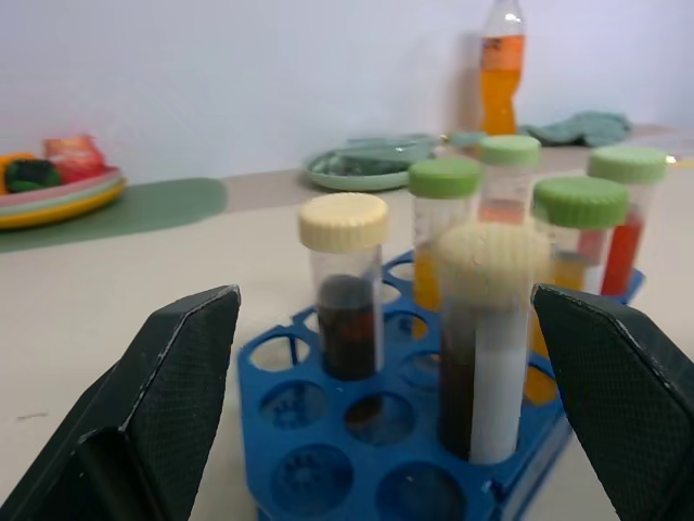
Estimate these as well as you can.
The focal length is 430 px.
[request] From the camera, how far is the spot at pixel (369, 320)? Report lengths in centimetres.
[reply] approx. 17.9 centimetres
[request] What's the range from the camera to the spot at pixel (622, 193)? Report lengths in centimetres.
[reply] approx. 16.3 centimetres
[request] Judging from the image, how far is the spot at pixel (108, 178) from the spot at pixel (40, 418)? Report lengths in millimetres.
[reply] approx. 414 millimetres
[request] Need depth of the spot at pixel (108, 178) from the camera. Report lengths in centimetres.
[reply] approx. 56.9 centimetres
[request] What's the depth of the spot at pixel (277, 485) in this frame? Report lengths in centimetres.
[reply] approx. 14.2 centimetres
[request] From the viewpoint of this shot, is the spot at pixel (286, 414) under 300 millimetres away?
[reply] yes
